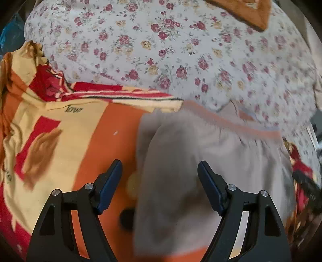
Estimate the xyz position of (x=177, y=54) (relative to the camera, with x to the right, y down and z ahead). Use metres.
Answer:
(0.041, -0.178, 0.241)

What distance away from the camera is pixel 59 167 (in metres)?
0.14

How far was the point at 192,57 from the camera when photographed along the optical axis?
0.795 ft

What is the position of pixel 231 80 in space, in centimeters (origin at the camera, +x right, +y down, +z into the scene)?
(18.5, -13.5, 26.0)

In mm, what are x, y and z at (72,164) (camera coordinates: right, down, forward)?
(-131, 48, 150)

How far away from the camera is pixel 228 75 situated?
25.5 cm

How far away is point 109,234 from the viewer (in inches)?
4.39

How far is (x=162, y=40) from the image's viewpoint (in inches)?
8.93

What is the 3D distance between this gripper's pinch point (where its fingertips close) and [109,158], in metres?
0.09

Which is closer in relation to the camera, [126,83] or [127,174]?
[127,174]

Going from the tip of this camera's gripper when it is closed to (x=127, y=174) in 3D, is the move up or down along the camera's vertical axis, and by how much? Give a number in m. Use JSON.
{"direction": "down", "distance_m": 0.025}

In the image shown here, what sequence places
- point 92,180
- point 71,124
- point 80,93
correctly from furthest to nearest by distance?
1. point 80,93
2. point 71,124
3. point 92,180

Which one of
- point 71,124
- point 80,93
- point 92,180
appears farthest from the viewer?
point 80,93

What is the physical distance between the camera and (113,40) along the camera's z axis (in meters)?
0.22

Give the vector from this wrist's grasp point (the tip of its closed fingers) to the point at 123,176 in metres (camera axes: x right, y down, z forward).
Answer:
(-0.051, 0.028, 0.036)

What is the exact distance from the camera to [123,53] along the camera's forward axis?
237mm

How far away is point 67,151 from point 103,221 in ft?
0.39

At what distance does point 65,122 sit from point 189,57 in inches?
11.90

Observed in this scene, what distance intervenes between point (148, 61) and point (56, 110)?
9.85 inches

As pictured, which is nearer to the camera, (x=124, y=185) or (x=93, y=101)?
(x=124, y=185)

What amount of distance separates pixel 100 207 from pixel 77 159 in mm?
131

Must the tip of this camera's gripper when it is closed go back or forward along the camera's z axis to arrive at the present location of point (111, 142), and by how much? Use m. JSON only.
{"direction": "forward", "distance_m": 0.065}

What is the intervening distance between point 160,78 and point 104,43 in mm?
172

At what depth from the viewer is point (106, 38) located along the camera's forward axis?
219 mm

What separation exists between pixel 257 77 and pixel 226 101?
0.470 feet

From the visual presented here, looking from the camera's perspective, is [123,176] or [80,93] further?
[80,93]

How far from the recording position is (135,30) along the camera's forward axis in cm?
21.6
